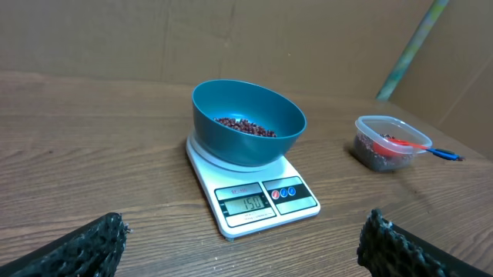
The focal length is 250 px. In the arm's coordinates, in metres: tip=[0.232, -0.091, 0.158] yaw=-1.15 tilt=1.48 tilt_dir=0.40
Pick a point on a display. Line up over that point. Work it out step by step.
Display: pixel (242, 205)
Where the gripper would land: below the image
Gap right in the image ≈ 0.036 m
Gap up in the image ≈ 0.161 m
Image right, in the arm's axes = (cos(yaw), sin(yaw)) = (cos(-1.15), sin(-1.15)) = (0.408, -0.913)
Image up, in the arm's axes = (-sin(yaw), cos(yaw)) = (0.913, 0.408)
Move = gap right × image right + gap up × image up = 0.036 × (0.408, -0.913) + 0.161 × (0.913, 0.408) = (0.162, 0.033) m
Goal = tip + move = (0.232, -0.091) + (0.162, 0.033) = (0.394, -0.058) m
Length of the move = √(0.162² + 0.033²) = 0.165 m
Lined up to begin with (within 0.02 m)? 0.165 ≥ 0.02, so no
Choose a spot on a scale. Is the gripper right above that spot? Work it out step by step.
Scale: pixel (260, 197)
Where the gripper would land: below the image
Gap right in the image ≈ 0.061 m
Gap up in the image ≈ 0.181 m
Image right, in the arm's axes = (cos(yaw), sin(yaw)) = (cos(-1.15), sin(-1.15)) = (0.408, -0.913)
Image up, in the arm's axes = (-sin(yaw), cos(yaw)) = (0.913, 0.408)
Move = gap right × image right + gap up × image up = 0.061 × (0.408, -0.913) + 0.181 × (0.913, 0.408) = (0.190, 0.018) m
Goal = tip + move = (0.232, -0.091) + (0.190, 0.018) = (0.422, -0.073) m
Length of the move = √(0.190² + 0.018²) = 0.191 m
Lined up (within 0.02 m)? 0.191 ≥ 0.02, so no
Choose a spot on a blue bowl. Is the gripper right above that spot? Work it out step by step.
Blue bowl: pixel (225, 98)
Where the gripper would land: below the image
Gap right in the image ≈ -0.013 m
Gap up in the image ≈ 0.333 m
Image right, in the arm's axes = (cos(yaw), sin(yaw)) = (cos(-1.15), sin(-1.15)) = (0.408, -0.913)
Image up, in the arm's axes = (-sin(yaw), cos(yaw)) = (0.913, 0.408)
Move = gap right × image right + gap up × image up = -0.013 × (0.408, -0.913) + 0.333 × (0.913, 0.408) = (0.299, 0.148) m
Goal = tip + move = (0.232, -0.091) + (0.299, 0.148) = (0.531, 0.057) m
Length of the move = √(0.299² + 0.148²) = 0.334 m
Lined up (within 0.02 m)? 0.334 ≥ 0.02, so no
